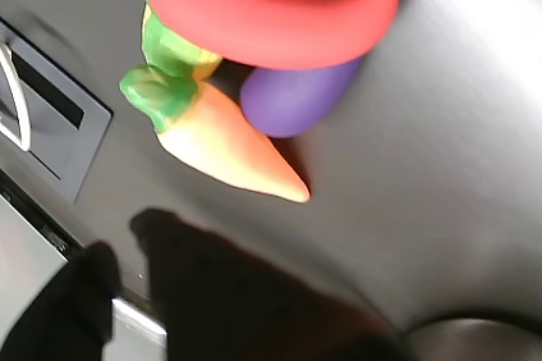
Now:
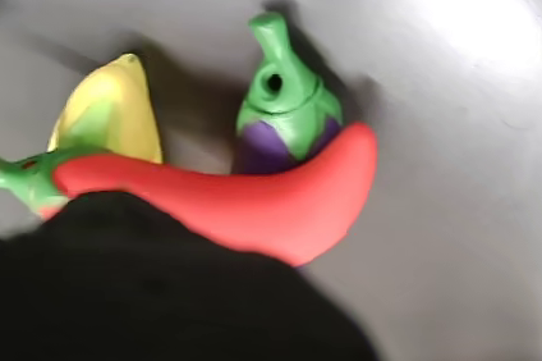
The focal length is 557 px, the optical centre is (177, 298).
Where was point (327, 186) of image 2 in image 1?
[361, 7]
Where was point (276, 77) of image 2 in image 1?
out of view
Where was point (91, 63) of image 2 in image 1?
out of view
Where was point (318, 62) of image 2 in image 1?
out of view
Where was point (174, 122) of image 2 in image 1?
out of view
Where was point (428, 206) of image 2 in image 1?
[443, 71]
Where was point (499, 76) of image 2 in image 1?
out of view
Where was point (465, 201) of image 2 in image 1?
[472, 69]
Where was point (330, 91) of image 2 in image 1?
out of view
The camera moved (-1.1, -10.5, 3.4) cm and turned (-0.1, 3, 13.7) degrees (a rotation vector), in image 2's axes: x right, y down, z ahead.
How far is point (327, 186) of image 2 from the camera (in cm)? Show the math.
In image 1: (361, 7)
Lens distortion: too large to triangulate
Depth by eye ≈ 17.0 cm
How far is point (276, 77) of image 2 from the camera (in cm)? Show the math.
In image 1: out of view, so can't triangulate
Depth by eye ≈ 17.6 cm
